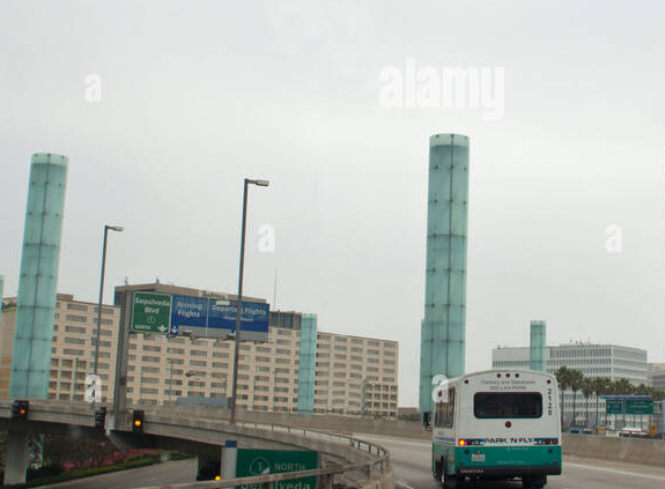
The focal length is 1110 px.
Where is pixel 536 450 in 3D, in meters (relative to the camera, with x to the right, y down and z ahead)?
(5.28, 5.30, 28.97)

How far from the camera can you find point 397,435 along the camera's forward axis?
73.6 metres

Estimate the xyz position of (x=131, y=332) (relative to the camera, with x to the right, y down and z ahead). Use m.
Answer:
(-11.89, 5.15, 68.87)

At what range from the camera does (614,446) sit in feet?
167

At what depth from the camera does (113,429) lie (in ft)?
204

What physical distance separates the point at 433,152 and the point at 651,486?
39.9 meters

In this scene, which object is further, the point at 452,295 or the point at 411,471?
the point at 452,295

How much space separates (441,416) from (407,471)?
9.86 meters

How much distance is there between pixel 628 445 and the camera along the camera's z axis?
49.4 m

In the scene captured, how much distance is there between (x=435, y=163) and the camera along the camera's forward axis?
69404mm

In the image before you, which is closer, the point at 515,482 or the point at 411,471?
the point at 515,482

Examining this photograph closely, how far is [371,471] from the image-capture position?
74.3ft

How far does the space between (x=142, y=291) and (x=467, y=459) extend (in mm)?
42228

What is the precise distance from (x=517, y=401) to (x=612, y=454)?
23.6 meters

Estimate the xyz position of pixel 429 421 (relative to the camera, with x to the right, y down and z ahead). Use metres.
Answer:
(3.95, 7.07, 45.38)

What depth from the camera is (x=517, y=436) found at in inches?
1139

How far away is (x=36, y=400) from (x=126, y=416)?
18079mm

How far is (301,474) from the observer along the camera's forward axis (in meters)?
13.8

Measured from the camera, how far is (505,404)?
2906 cm

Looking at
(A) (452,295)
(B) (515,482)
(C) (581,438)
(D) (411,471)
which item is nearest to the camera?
(B) (515,482)

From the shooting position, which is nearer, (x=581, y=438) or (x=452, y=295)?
(x=581, y=438)

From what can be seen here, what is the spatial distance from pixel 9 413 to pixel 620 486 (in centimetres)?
5850

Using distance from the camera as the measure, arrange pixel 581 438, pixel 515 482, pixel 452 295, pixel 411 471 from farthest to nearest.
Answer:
pixel 452 295 → pixel 581 438 → pixel 411 471 → pixel 515 482
